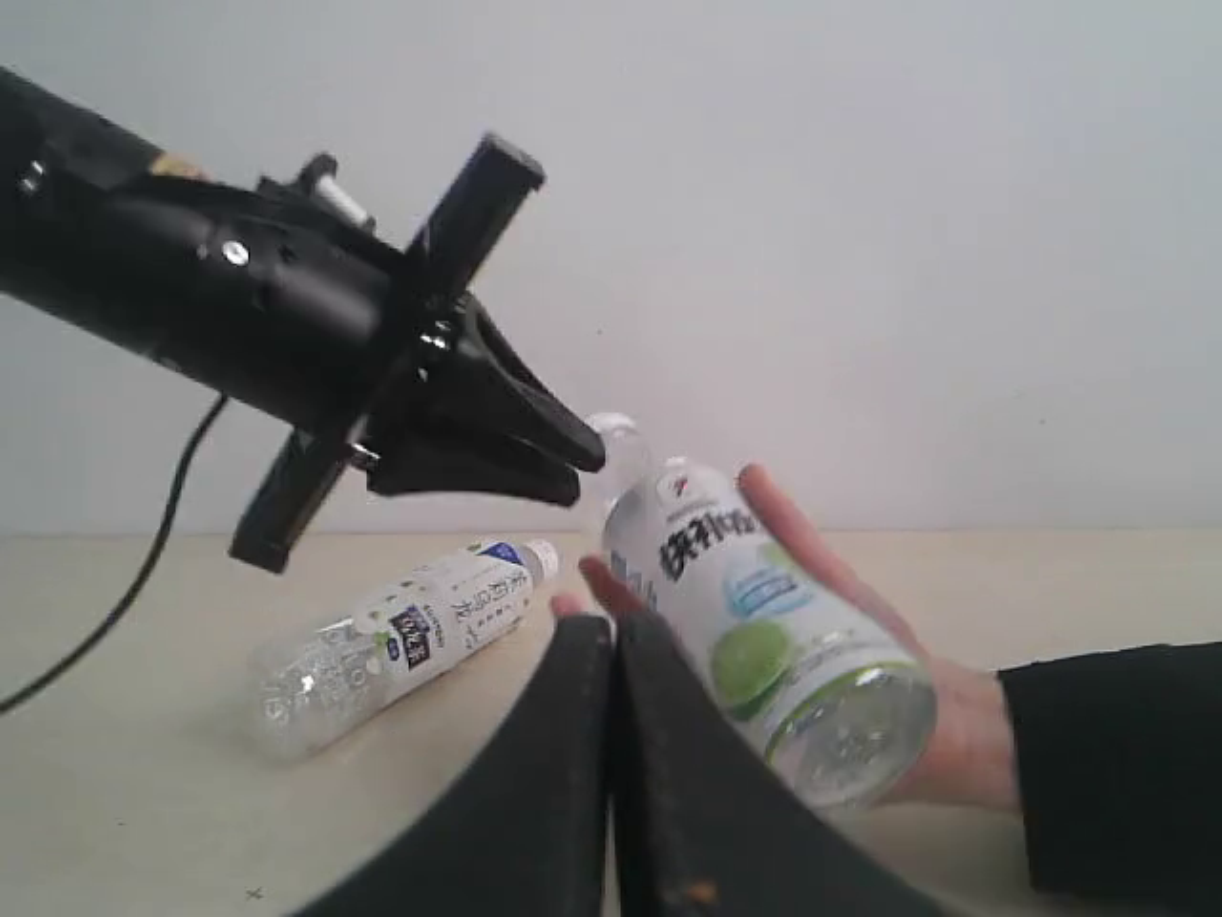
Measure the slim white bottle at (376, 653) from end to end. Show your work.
True size ≈ 21.4 cm
Edges: (253, 716), (558, 561)
Size in the image = √((558 − 253)² + (716 − 561)²) = 342 px
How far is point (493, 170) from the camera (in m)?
0.27
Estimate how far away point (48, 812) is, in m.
0.51
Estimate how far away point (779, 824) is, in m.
0.07
